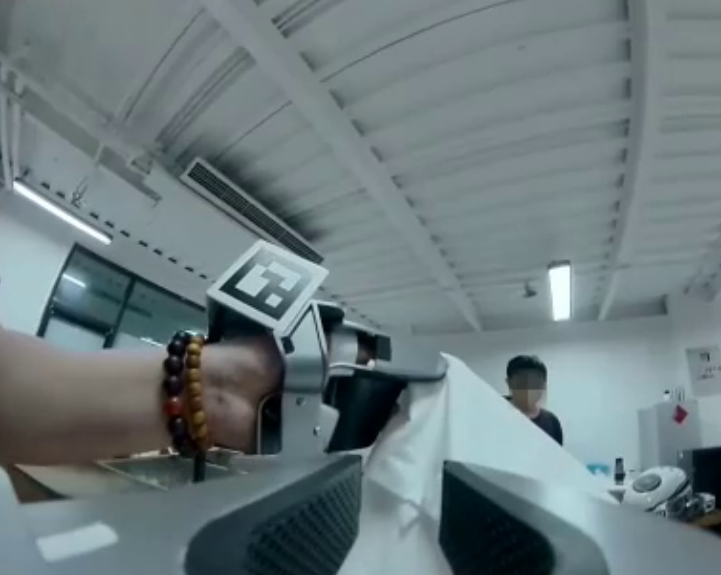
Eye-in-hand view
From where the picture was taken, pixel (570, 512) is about 51 millimeters away.
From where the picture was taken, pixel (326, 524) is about 78 millimeters away.
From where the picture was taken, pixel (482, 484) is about 77 millimeters away.
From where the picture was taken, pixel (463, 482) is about 83 millimeters away.
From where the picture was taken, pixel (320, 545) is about 73 millimeters away.
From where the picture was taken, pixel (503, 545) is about 56 millimeters away.
